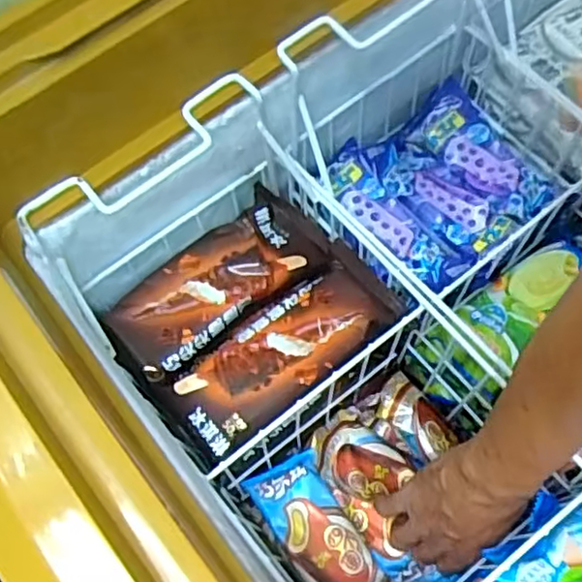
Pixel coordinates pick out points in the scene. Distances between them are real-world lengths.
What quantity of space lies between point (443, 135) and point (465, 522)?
0.354m

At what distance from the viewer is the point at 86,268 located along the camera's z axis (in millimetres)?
507

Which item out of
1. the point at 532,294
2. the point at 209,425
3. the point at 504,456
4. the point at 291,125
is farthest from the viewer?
the point at 532,294

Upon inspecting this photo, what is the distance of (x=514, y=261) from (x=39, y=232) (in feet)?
1.349

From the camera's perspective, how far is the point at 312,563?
0.568 m

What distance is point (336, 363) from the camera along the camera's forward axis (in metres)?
0.506

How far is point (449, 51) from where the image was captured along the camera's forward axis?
2.061ft

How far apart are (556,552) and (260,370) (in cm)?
24.2

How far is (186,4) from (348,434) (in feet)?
1.251

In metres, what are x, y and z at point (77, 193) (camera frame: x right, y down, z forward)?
(-0.145, -0.066, 0.446)

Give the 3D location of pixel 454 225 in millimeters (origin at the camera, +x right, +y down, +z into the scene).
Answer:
(149, -60, 609)

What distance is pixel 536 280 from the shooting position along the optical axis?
602 millimetres

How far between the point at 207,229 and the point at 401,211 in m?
0.176

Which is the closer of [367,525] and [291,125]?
[291,125]

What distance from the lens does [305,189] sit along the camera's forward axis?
54.5cm

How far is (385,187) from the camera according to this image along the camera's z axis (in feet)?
1.999

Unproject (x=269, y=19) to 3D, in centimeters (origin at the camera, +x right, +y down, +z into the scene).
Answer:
(-1.6, -20.0, 49.8)

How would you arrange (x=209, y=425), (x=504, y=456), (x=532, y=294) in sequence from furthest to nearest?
1. (x=532, y=294)
2. (x=209, y=425)
3. (x=504, y=456)

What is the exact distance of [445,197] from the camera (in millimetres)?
622

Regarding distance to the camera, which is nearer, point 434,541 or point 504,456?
point 504,456

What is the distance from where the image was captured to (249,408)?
492 millimetres

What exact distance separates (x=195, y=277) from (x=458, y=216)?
250 mm

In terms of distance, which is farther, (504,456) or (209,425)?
(209,425)
